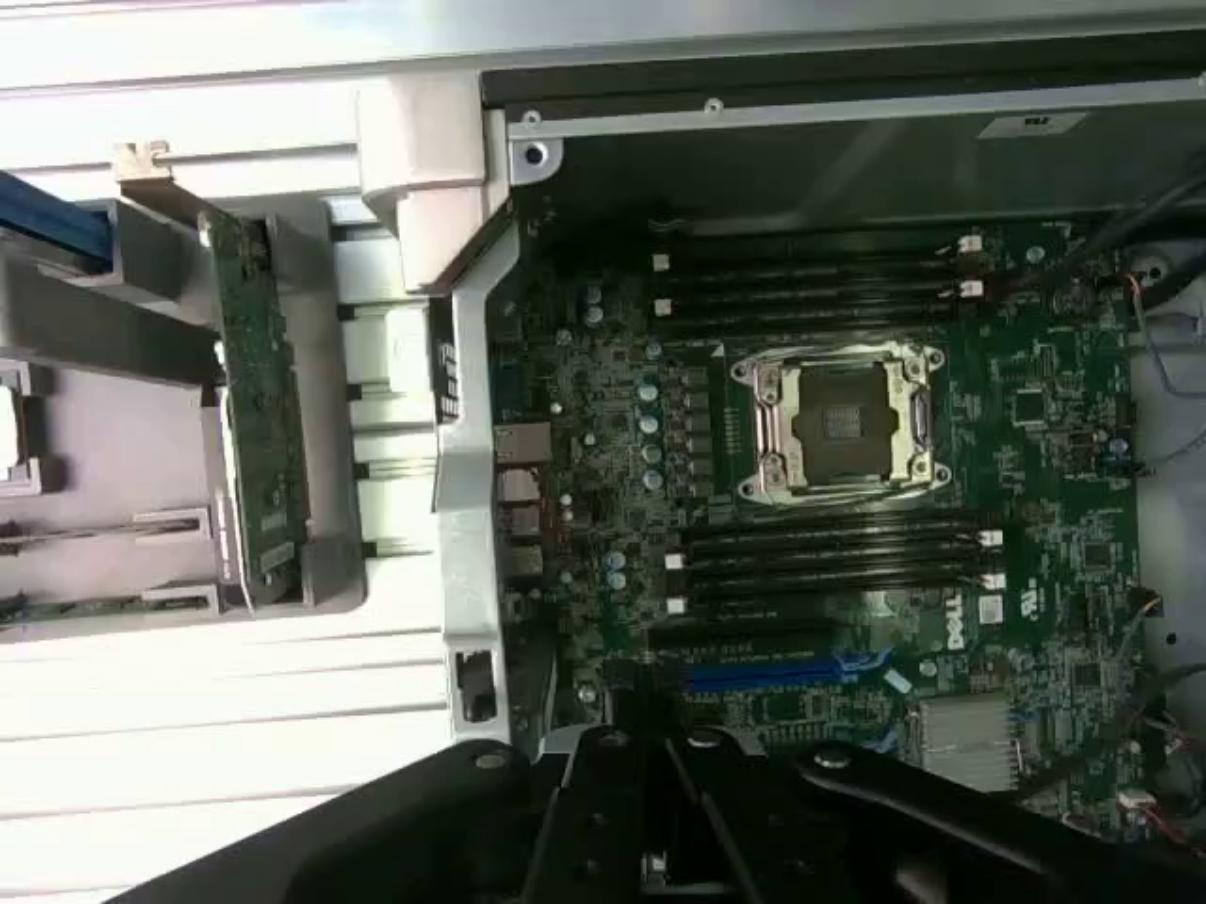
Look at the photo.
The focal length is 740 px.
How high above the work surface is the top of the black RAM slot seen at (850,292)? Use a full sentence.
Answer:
Measured up from the work surface, the highest point of the black RAM slot seen at (850,292) is at 0.016m.
